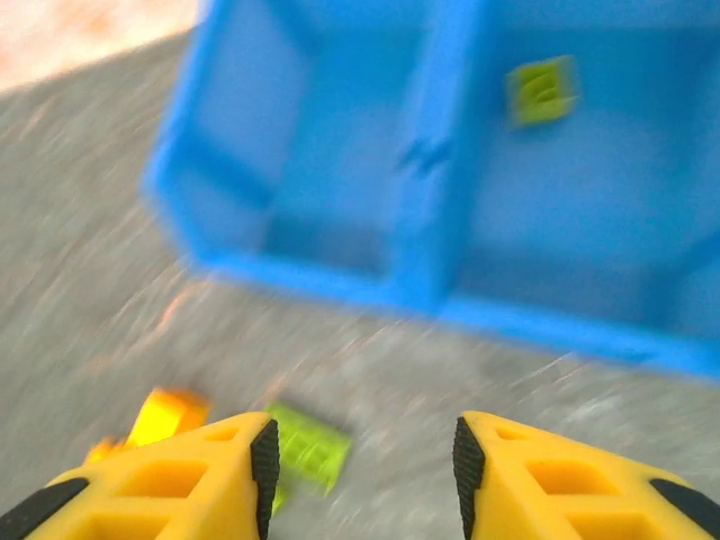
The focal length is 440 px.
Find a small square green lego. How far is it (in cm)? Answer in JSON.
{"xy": [541, 90], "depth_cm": 28.5}
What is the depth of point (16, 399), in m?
0.38
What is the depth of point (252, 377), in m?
0.32
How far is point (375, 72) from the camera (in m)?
0.34
